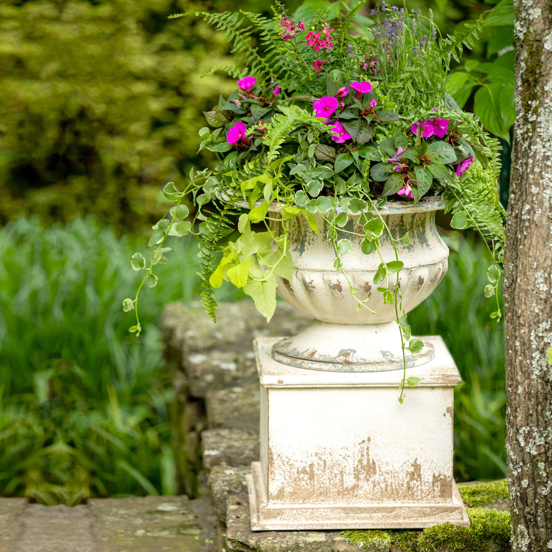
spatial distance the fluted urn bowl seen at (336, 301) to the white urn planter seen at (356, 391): 0.2 m
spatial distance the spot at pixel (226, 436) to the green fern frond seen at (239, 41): 1.2 m
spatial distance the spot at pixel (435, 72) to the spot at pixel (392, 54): 0.1 m
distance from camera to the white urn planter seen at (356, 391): 2.1 m
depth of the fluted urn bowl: 2.1 m
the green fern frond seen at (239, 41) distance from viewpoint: 2.1 m
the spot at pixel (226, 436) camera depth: 2.7 m
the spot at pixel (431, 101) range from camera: 2.0 m
